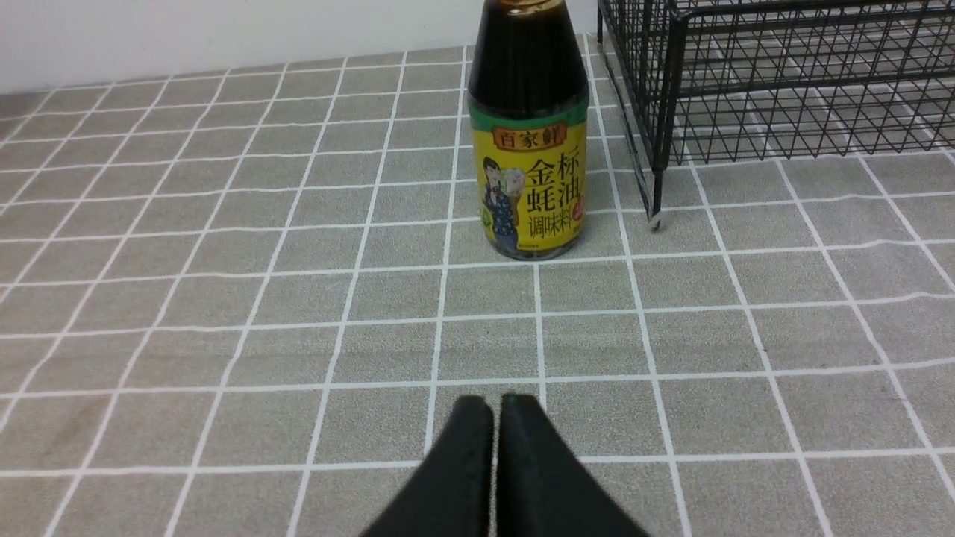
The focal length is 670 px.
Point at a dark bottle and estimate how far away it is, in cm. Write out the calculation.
Location: (530, 149)
Opposite edges: (472, 130), (586, 130)
Size in the image = 586 - 472 = 114 px
True size ~ 5.5 cm
Distance = focal length * true size / size in the image = 670 * 5.5 / 114 = 32.3 cm
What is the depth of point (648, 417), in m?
0.28
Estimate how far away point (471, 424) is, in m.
0.10
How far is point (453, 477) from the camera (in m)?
0.09
